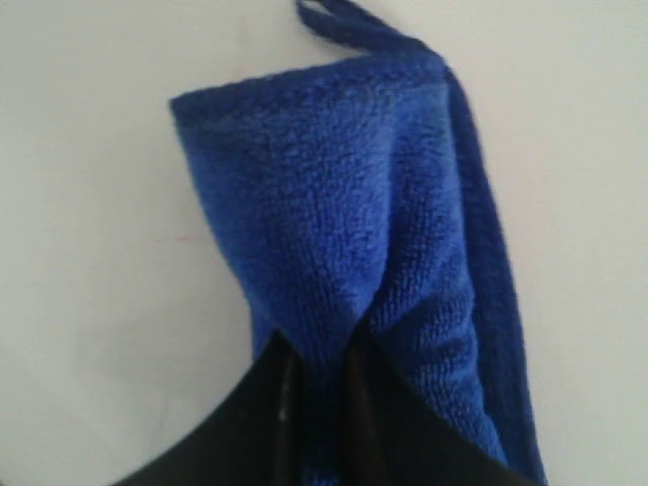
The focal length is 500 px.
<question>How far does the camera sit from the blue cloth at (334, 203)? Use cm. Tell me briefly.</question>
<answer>The camera is separated from the blue cloth at (334, 203) by 9.6 cm.</answer>
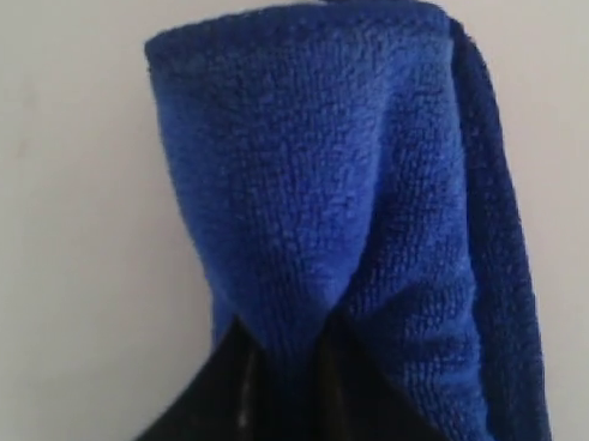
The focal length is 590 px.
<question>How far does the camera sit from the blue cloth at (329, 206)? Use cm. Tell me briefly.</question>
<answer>The camera is separated from the blue cloth at (329, 206) by 10.4 cm.</answer>
